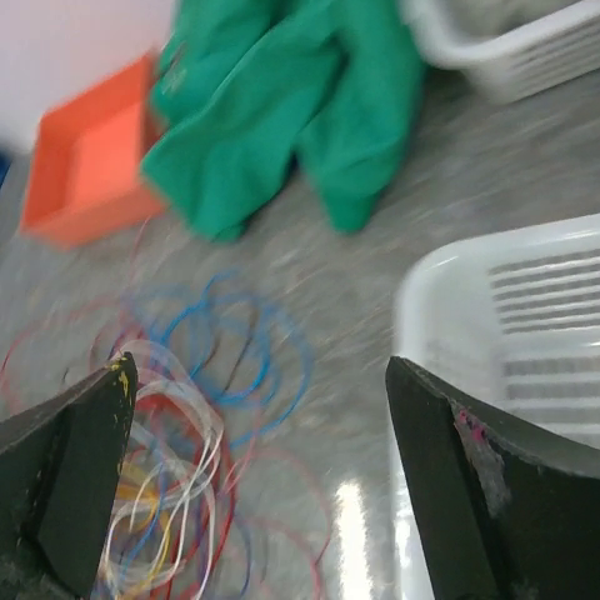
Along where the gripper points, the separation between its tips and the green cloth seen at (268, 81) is 317 millimetres.
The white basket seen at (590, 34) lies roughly 325 millimetres from the fingertips.
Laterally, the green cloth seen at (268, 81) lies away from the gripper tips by 5 millimetres to the right.
